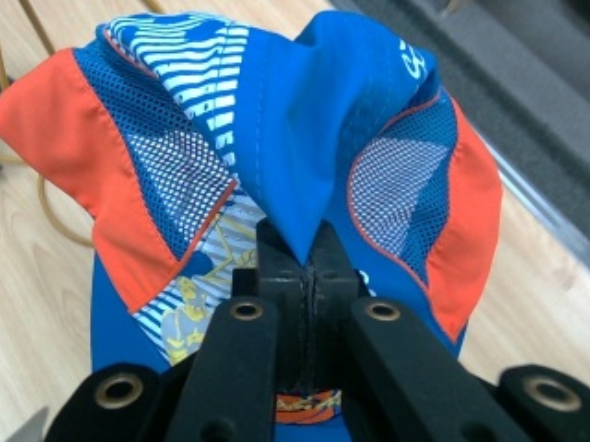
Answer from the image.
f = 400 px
Between the cap at (273,139) and the spot at (388,341), the one that comes first in depth is the spot at (388,341).
In camera coordinates, the spot at (531,58) has a depth of 58 inches.
The spot at (546,358) is at a depth of 17 inches.
